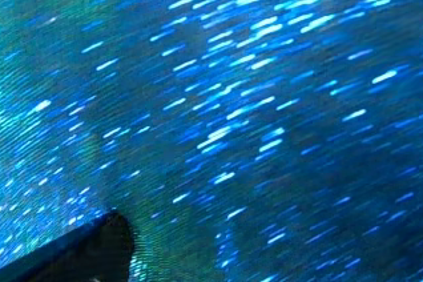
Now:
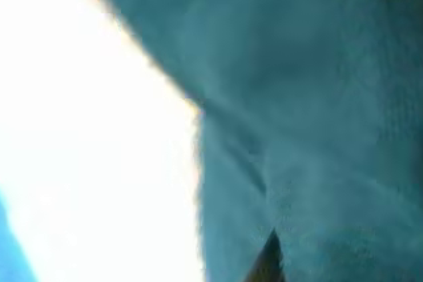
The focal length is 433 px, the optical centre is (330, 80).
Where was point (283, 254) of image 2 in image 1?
on the gripper
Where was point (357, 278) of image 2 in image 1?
on the gripper
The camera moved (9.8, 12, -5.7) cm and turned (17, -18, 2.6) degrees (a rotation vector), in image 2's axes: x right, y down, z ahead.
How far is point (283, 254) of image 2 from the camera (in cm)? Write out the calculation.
Same point in image 1: it moves with the camera, so can't triangulate
Estimated depth ≈ 7.2 cm
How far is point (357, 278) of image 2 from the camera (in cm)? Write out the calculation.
Same point in image 1: it moves with the camera, so can't triangulate
Estimated depth ≈ 6.5 cm
